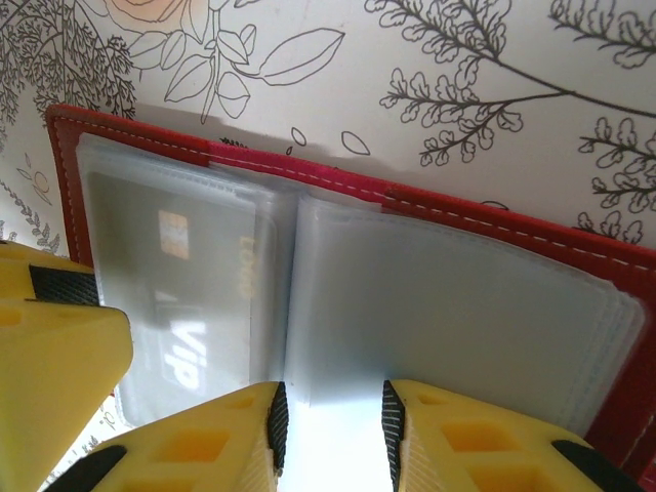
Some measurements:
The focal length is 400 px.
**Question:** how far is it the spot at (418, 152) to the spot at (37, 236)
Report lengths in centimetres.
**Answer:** roughly 15.0 centimeters

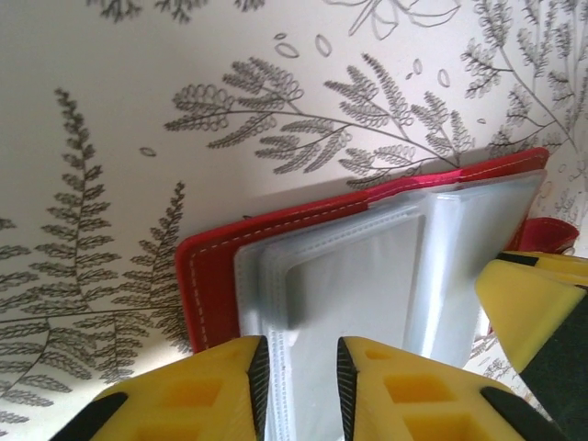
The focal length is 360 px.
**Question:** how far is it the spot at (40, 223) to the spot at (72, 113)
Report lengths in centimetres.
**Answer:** roughly 2.3 centimeters

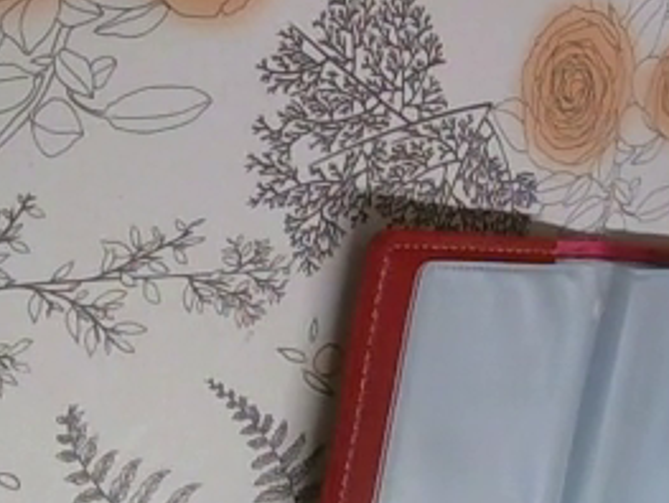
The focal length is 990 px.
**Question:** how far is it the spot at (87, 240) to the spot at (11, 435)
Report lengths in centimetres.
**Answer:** roughly 3.6 centimeters

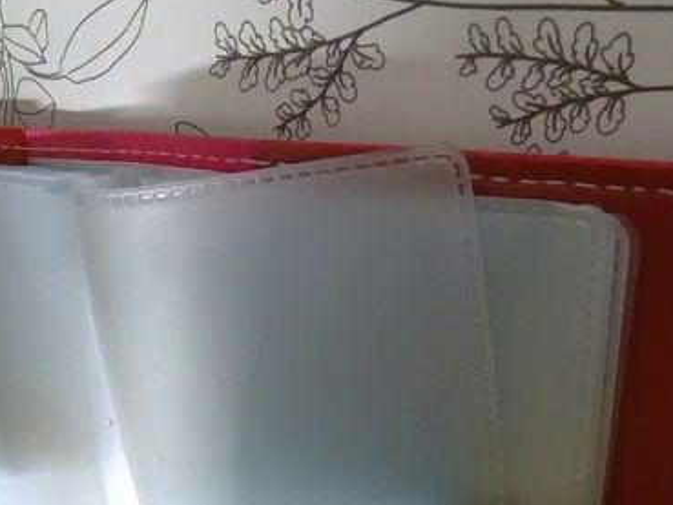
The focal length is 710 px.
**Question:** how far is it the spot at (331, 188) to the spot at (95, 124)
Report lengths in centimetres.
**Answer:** roughly 4.6 centimeters

